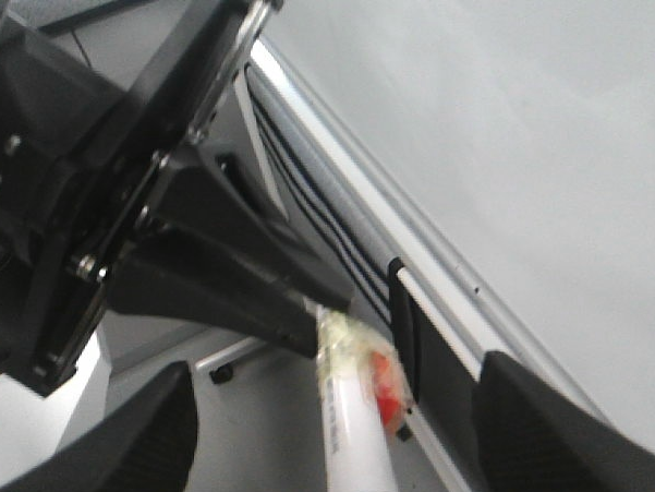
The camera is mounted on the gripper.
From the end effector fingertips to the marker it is 1 centimeter.
